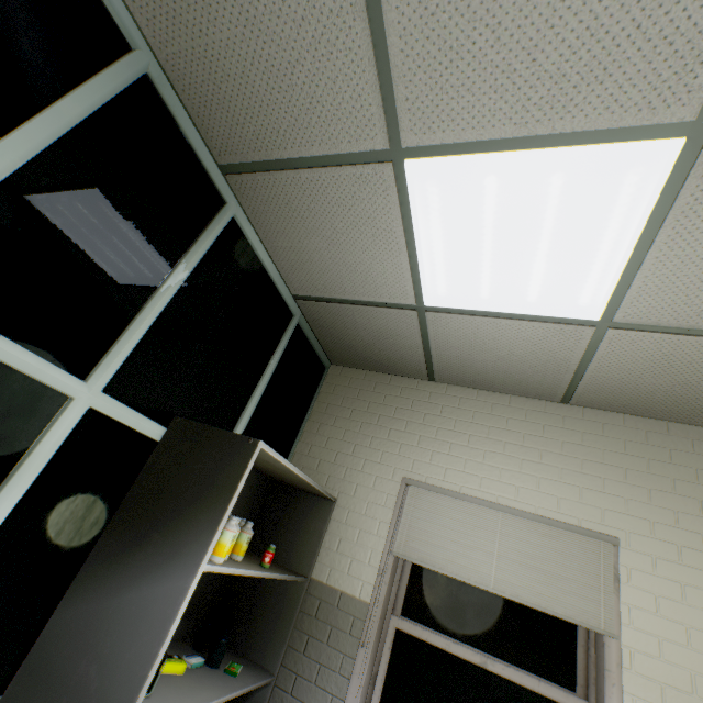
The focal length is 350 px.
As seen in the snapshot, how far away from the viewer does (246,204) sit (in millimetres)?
2027

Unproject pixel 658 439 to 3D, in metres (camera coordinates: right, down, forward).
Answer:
(2.10, 0.60, 2.40)

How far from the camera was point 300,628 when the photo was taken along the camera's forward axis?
2326 millimetres

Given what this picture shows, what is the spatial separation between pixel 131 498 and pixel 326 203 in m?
1.70

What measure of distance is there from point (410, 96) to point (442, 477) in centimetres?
235

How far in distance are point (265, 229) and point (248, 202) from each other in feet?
0.60

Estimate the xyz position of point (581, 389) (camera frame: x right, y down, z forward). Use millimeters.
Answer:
(1601, 264, 2445)

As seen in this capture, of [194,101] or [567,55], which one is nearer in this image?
[567,55]

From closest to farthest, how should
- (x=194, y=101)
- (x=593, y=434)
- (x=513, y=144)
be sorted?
(x=513, y=144)
(x=194, y=101)
(x=593, y=434)

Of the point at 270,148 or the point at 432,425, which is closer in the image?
the point at 270,148

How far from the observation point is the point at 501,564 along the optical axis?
2.20 m

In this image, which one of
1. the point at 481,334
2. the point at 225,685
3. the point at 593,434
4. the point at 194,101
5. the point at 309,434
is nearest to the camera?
the point at 194,101

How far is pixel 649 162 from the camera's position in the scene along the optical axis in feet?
4.01

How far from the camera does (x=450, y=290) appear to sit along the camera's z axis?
206cm

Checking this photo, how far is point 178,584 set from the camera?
134 cm

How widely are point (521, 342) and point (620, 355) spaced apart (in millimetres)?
527

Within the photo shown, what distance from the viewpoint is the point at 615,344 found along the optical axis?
6.53 feet

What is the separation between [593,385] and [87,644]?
2.95 meters

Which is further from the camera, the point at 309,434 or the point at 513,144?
the point at 309,434

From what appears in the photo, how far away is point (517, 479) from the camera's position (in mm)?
2486

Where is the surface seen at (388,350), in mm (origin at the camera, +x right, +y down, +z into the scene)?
(301, -4, 2873)

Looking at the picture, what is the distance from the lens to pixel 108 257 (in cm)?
147

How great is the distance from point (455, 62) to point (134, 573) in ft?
7.33
